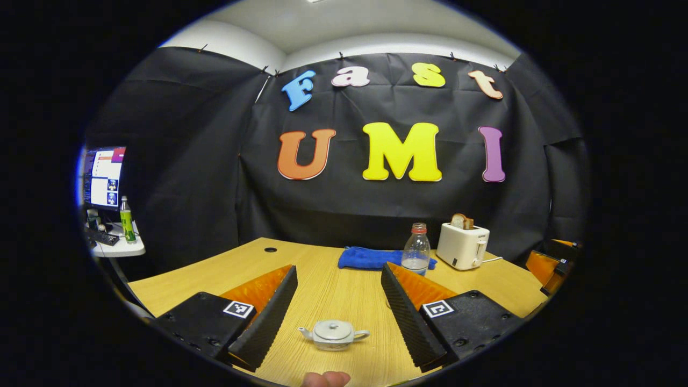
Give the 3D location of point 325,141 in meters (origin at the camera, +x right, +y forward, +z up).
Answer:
(-0.082, 0.779, 0.305)

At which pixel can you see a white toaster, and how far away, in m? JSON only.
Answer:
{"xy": [462, 246], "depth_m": 0.421}

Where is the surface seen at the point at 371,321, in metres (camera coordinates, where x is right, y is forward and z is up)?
(0.058, 0.252, -0.279)

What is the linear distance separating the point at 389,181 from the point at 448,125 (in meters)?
0.430

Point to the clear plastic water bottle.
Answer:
[416, 253]

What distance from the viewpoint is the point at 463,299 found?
6.1cm

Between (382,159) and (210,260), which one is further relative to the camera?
(382,159)

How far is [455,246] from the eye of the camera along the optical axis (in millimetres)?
461

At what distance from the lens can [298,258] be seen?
1.874ft

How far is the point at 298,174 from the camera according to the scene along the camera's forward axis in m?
0.780

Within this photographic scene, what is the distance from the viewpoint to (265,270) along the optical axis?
0.445m

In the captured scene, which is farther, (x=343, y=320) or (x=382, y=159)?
(x=382, y=159)

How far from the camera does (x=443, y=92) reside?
617 millimetres

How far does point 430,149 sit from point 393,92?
1.289ft

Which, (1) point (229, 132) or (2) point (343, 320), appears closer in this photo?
(2) point (343, 320)

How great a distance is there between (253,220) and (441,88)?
1299 mm

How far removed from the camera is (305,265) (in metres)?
0.522

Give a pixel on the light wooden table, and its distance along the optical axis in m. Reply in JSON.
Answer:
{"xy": [334, 285], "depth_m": 0.409}

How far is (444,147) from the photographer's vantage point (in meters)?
0.626

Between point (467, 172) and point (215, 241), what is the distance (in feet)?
4.101

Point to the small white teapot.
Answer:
(334,334)
